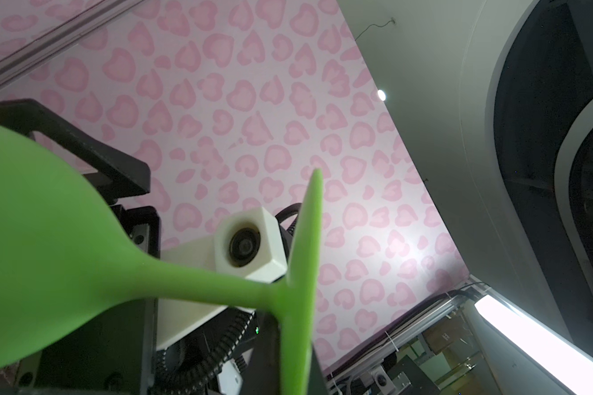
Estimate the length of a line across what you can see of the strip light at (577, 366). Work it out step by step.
Actual size ≈ 6.8 cm
Opposite edges: (564, 386), (586, 354)
Size in pixels = √((586 − 564)² + (386 − 354)²) = 39 px
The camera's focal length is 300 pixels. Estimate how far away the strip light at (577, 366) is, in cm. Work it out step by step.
Depth = focal length × actual size / size in pixels = 300 × 6.8 / 39 = 52.3 cm
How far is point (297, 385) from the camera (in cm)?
6.2
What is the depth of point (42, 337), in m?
0.084
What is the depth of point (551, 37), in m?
1.806
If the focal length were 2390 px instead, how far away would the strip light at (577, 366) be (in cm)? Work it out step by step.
Depth = focal length × actual size / size in pixels = 2390 × 6.8 / 39 = 416.7 cm
